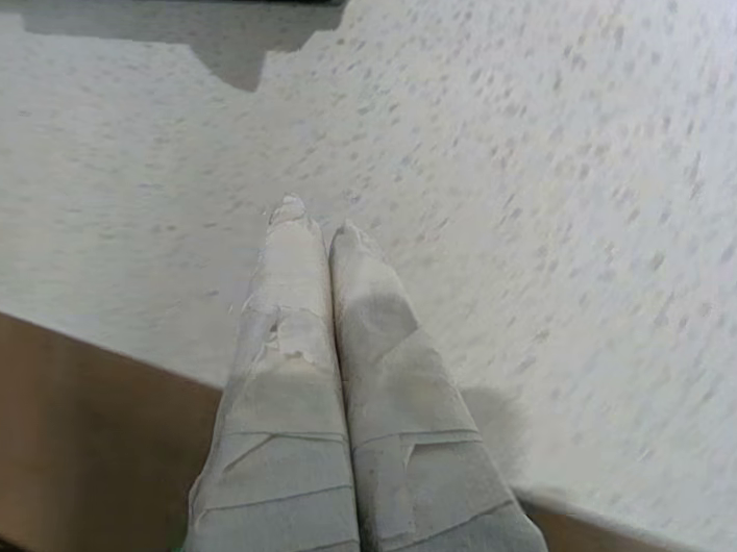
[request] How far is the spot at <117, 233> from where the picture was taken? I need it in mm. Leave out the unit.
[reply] 336
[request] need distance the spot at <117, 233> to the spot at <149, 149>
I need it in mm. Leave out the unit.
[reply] 47
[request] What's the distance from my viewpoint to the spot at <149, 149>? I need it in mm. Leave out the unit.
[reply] 324
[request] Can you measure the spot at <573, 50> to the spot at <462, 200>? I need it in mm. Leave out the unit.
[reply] 64
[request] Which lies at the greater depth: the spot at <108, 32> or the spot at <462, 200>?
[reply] spot at <108, 32>
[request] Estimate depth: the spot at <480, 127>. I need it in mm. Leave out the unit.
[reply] 267
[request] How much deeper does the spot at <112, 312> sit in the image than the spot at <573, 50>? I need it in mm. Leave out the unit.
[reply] 90
